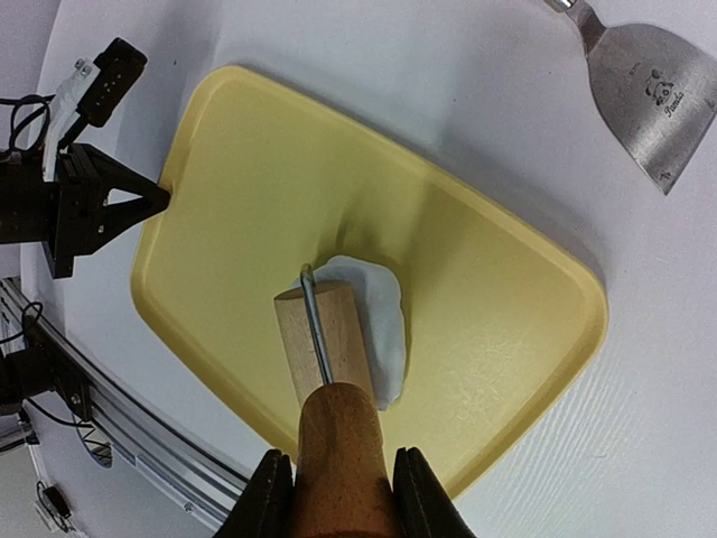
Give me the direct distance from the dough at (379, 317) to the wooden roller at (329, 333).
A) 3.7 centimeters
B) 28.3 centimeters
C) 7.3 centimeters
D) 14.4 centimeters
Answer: A
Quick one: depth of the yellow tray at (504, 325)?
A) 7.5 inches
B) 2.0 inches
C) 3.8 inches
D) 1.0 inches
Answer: A
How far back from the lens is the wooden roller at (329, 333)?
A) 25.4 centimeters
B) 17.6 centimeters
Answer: B
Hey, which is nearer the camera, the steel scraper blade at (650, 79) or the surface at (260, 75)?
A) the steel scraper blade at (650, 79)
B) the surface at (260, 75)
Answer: A
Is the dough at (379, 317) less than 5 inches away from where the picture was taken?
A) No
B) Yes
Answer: A
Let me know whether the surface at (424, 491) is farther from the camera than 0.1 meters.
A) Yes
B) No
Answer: B
